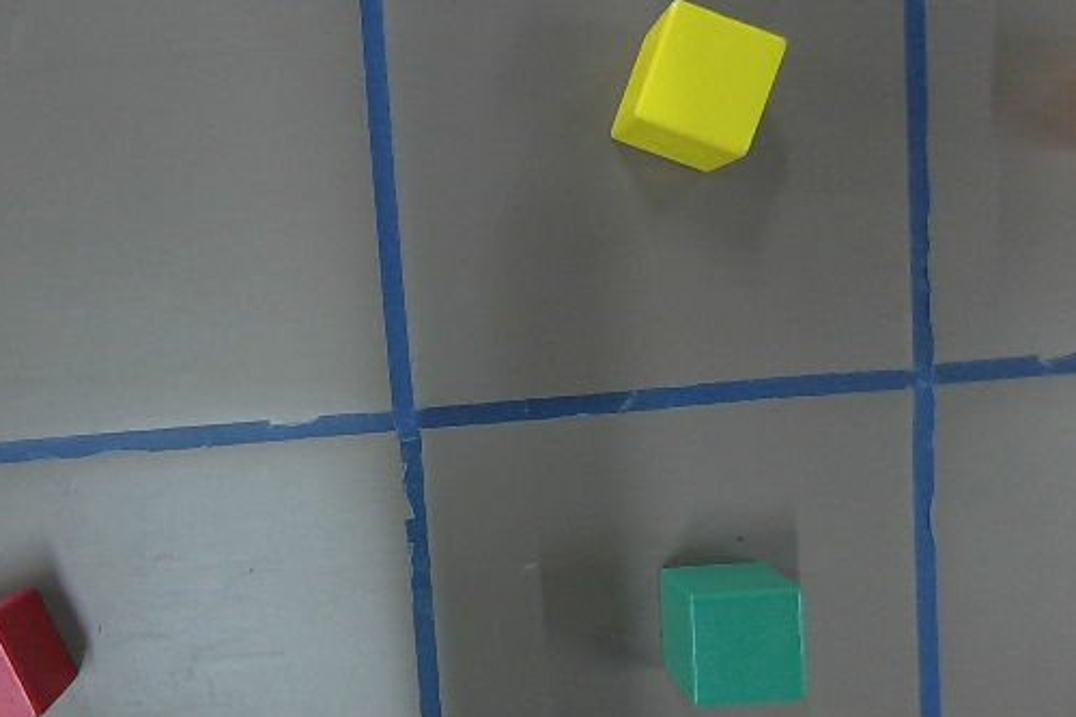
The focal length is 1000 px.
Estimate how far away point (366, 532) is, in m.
0.467
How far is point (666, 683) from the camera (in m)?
0.476
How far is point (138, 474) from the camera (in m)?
0.463
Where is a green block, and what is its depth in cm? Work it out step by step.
Pixel: (732, 616)
Endpoints: (663, 637), (802, 630)
Size in the image = sqrt((802 - 663)**2 + (637 - 630)**2) = 139 px
Real size ~ 6.1 cm
Depth = focal length * real size / size in the image = 1000 * 6.1 / 139 = 43.9 cm
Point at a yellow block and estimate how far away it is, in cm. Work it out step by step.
Pixel: (702, 78)
Endpoints: (636, 65), (762, 110)
Size in the image = sqrt((762 - 636)**2 + (110 - 65)**2) = 134 px
Real size ~ 5.4 cm
Depth = focal length * real size / size in the image = 1000 * 5.4 / 134 = 40.3 cm
